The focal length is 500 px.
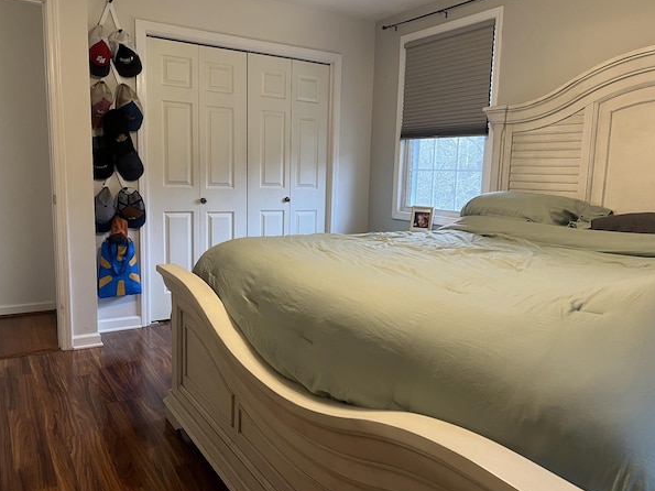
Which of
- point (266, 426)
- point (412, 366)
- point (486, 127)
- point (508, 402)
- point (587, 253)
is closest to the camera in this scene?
point (508, 402)

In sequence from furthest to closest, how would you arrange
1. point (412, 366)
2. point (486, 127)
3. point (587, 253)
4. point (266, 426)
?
1. point (486, 127)
2. point (587, 253)
3. point (266, 426)
4. point (412, 366)

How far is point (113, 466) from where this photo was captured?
196 centimetres

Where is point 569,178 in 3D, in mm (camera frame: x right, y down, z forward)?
(1405, -386, 2871)

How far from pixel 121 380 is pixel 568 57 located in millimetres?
3169

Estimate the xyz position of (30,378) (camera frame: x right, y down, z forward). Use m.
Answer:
(-1.62, 0.72, 2.72)

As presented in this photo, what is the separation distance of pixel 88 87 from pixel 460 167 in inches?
103

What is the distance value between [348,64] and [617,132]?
2394mm

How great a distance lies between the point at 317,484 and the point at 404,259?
0.83 metres

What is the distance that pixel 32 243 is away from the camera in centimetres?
395

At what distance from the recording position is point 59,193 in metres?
3.03

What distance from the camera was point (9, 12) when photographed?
11.9ft

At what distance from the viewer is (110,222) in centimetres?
336

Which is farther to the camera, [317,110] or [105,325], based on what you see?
[317,110]

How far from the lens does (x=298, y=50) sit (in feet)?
13.3

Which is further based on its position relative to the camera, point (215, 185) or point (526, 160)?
point (215, 185)

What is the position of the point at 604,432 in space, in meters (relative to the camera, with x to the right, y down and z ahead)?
(0.41, 0.28, 0.74)

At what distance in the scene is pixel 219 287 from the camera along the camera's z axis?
1.94 meters

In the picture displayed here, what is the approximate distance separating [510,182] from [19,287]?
3767mm

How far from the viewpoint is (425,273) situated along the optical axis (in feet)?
5.01

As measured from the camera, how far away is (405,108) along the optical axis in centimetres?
412

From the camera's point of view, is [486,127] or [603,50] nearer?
[603,50]

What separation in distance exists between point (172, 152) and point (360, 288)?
109 inches
